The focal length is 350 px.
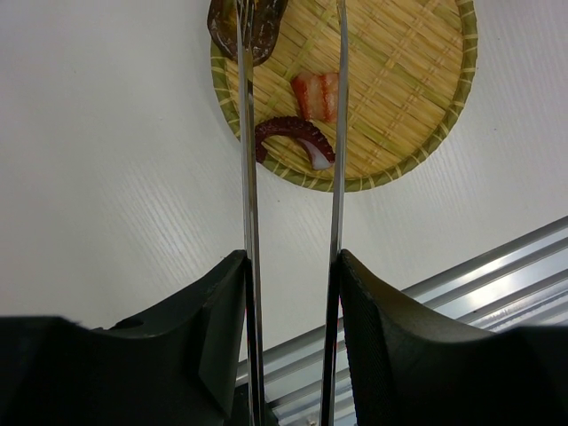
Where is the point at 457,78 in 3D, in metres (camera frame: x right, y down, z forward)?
(0.117, -0.094, 0.238)

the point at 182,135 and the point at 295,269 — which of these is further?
the point at 295,269

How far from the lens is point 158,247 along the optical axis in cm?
28.4

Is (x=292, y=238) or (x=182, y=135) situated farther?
(x=292, y=238)

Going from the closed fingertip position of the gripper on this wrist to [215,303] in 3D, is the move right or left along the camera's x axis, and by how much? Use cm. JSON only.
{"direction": "left", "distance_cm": 2.0}

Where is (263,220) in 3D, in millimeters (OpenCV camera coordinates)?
(-21, 6, 280)

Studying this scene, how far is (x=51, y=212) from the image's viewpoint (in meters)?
0.272

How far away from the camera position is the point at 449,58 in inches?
9.30

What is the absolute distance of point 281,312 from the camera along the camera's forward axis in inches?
11.99

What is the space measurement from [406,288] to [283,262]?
11.2 cm

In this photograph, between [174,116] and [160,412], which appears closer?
[160,412]

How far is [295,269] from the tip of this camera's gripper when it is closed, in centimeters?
14.7

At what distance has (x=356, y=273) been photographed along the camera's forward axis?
4.50 inches

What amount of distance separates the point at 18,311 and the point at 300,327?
0.804 ft

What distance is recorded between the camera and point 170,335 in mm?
62

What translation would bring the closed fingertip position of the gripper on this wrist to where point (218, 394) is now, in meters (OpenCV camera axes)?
(-0.020, 0.031, -0.055)

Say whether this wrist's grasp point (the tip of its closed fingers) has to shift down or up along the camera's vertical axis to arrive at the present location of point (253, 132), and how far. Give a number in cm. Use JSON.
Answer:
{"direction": "up", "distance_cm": 7.5}

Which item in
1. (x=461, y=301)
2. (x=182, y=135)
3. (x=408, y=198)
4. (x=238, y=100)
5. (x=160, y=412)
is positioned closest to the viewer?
(x=160, y=412)

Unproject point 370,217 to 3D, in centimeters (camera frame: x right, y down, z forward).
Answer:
(6.7, 0.4, 28.4)

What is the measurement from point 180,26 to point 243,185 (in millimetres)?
120

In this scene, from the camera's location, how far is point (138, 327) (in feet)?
0.231

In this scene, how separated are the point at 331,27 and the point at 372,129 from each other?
7.5 centimetres

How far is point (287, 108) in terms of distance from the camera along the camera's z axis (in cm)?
24.5

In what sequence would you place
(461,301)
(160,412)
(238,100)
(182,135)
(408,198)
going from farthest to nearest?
(461,301), (408,198), (182,135), (238,100), (160,412)

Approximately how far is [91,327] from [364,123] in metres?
0.287

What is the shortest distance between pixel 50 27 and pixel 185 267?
19.7cm

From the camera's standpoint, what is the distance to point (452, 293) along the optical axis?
0.306 metres
